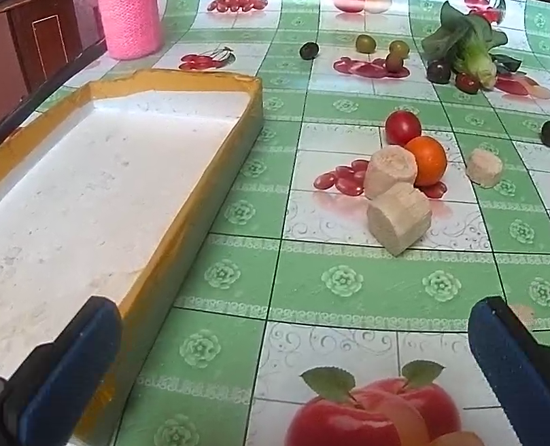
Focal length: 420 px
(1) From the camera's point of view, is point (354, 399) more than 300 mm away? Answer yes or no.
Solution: No.
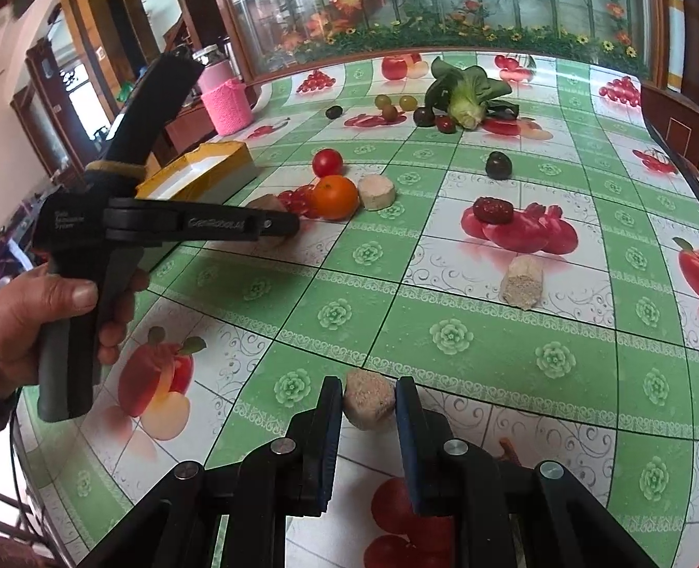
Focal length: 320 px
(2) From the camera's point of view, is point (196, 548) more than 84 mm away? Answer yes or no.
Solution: No.
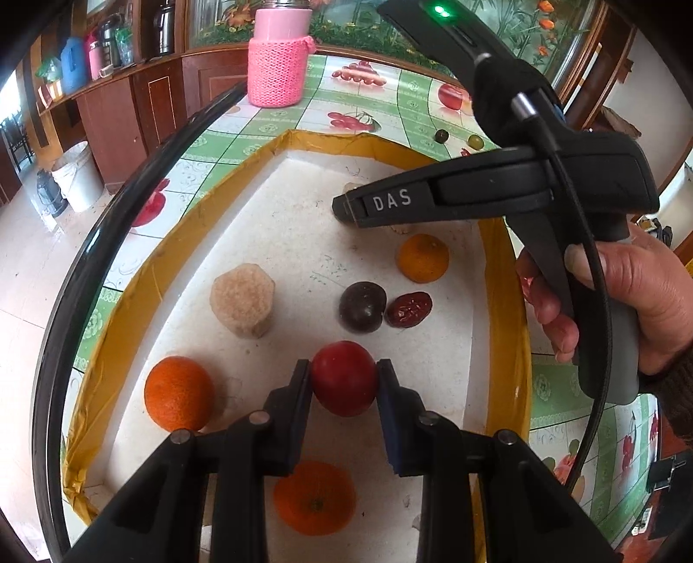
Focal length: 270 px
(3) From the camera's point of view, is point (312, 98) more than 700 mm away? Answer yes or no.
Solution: No.
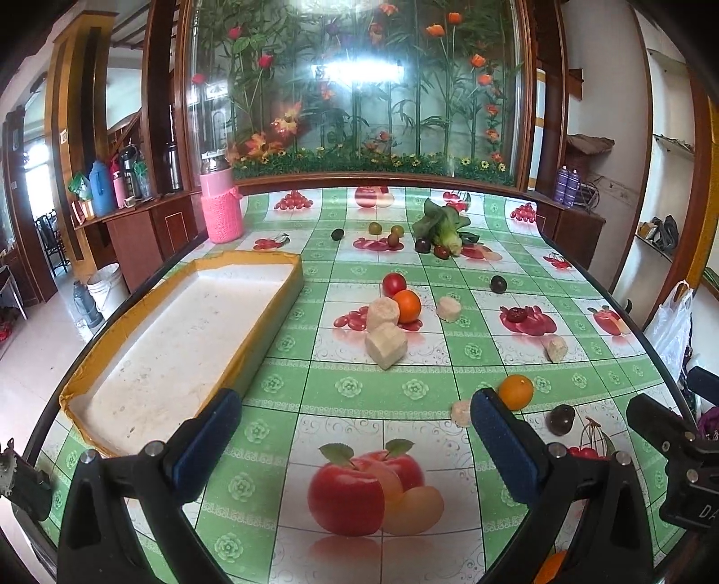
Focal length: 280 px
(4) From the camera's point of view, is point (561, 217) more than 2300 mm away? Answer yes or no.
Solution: No.
